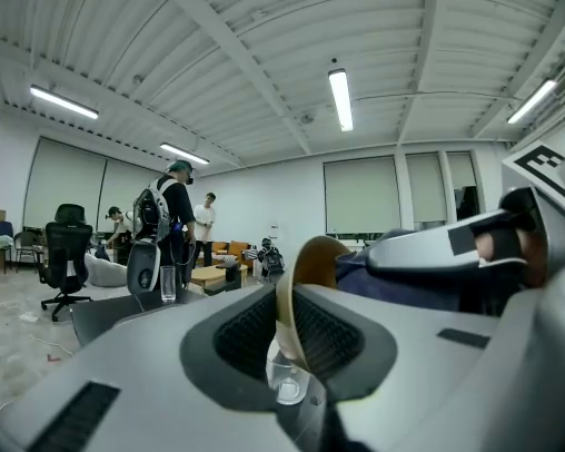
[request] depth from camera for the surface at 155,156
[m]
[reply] About 3.580m.
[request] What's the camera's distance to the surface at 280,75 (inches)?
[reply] The surface at 280,75 sits about 62.3in away.
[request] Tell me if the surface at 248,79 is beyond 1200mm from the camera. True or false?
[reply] True
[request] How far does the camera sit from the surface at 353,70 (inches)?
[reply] The surface at 353,70 sits about 56.8in away.
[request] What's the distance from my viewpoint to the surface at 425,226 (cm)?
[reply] It's 286.6cm away.
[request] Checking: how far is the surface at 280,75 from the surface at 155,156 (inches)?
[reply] approx 155.8in
